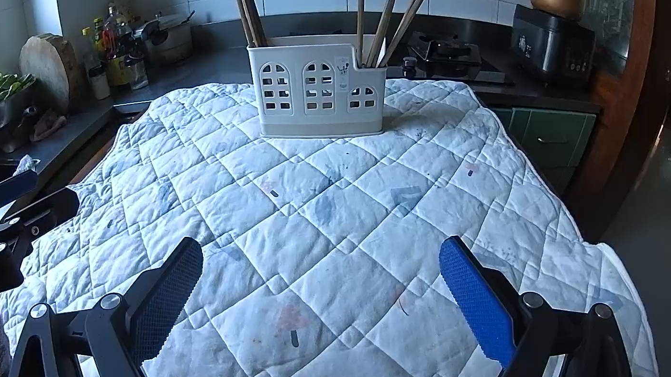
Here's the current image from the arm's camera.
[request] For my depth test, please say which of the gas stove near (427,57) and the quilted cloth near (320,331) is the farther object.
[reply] It would be the gas stove.
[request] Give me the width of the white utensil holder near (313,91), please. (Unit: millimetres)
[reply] Close to 186 mm.
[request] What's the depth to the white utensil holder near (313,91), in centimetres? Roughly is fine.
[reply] Its depth is about 41 cm.
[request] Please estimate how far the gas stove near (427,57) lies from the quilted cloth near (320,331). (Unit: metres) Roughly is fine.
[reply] Approximately 0.83 m.
